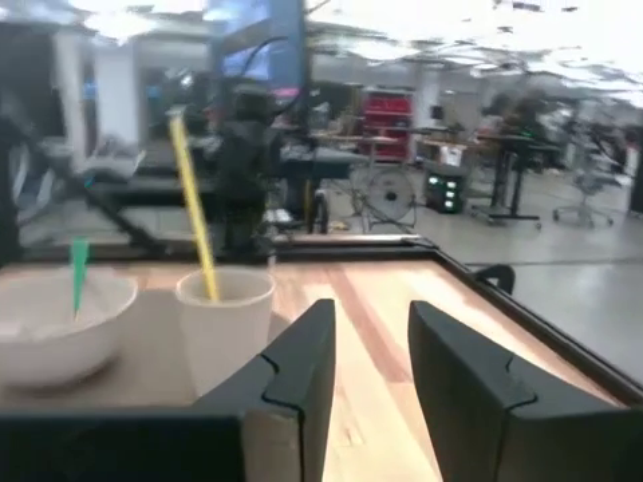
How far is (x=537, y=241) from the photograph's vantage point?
4.318 meters

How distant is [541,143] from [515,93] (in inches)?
26.63

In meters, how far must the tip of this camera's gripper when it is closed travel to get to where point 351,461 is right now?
0.269

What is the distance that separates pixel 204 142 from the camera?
565 millimetres

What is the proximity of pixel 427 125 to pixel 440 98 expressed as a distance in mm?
324

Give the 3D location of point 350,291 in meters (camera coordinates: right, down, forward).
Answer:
(0.045, 0.077, 0.667)

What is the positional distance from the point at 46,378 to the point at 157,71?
401.3 centimetres

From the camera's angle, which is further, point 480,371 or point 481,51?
point 481,51

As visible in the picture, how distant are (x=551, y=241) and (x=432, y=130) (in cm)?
182.4

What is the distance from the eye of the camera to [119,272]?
0.693 m

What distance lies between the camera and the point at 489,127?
488.0 centimetres

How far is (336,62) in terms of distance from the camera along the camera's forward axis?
488.2 cm

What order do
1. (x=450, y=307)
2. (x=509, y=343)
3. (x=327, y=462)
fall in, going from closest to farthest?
(x=327, y=462) → (x=509, y=343) → (x=450, y=307)

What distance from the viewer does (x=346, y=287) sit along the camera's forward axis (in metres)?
0.679

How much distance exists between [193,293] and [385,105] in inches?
195.77

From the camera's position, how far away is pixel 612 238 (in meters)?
4.506

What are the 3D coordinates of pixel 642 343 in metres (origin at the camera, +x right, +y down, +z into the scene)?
(1.819, 0.580, 2.397)

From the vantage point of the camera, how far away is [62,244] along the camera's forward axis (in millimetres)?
766

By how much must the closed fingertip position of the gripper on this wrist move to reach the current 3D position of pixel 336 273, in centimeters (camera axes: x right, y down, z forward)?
(1.3, 3.6, 62.9)

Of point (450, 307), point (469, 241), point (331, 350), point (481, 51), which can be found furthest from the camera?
point (481, 51)

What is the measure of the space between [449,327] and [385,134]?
5.207 meters

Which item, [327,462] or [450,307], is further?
[450,307]

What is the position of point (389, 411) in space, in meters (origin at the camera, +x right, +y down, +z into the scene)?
(0.062, 0.155, 0.392)

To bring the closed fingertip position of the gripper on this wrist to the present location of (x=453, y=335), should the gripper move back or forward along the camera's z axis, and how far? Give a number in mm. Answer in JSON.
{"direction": "back", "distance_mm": 26}

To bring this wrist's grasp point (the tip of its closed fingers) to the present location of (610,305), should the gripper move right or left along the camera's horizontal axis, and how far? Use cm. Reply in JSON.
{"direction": "right", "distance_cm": 194.9}

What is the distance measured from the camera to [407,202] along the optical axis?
15.630ft

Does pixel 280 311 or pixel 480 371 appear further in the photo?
pixel 280 311
